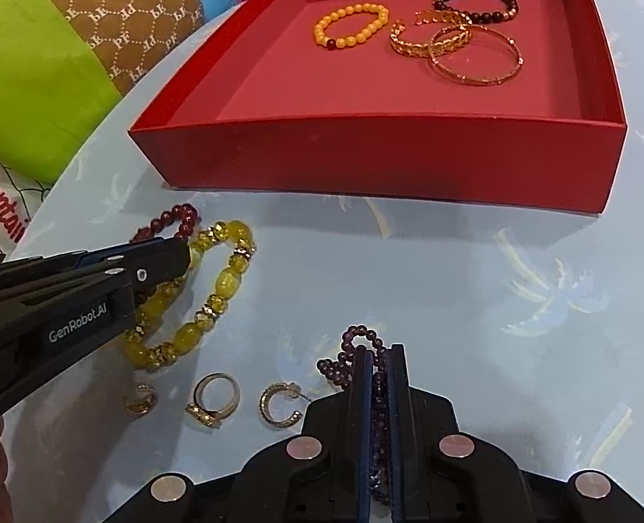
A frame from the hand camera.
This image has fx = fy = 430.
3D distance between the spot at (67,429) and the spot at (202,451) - 8.9 centimeters.
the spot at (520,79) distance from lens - 21.6 centimeters.
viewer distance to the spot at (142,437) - 17.2 centimeters.
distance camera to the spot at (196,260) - 21.5 centimeters.
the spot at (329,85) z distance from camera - 26.3 centimeters.
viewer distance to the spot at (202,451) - 16.1 centimeters.
